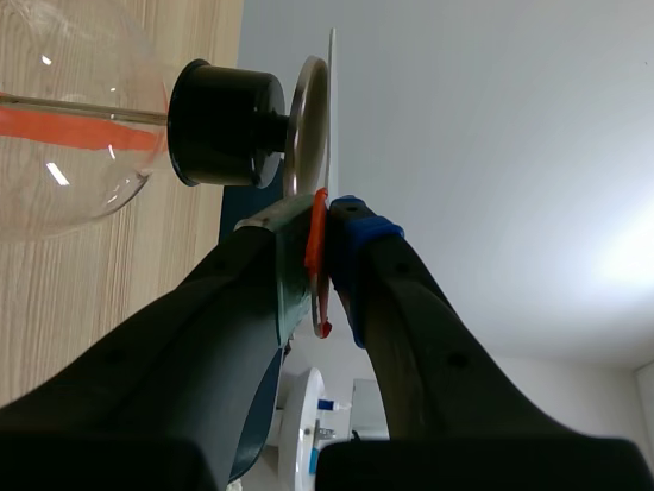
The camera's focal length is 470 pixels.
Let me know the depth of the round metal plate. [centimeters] Somewhere near 13.7 centimetres.
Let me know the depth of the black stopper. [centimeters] Somewhere near 13.2 centimetres.
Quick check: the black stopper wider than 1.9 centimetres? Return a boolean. True
